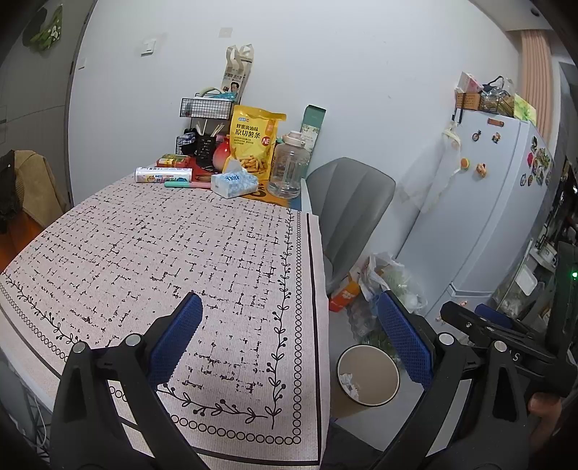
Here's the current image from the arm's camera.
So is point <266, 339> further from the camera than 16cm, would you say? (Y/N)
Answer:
Y
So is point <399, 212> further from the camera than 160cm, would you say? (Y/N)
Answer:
N
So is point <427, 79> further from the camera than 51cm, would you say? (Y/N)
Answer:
Y
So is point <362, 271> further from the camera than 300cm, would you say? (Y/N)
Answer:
N
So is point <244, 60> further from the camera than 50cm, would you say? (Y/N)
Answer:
Y
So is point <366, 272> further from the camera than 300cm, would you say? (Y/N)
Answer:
N
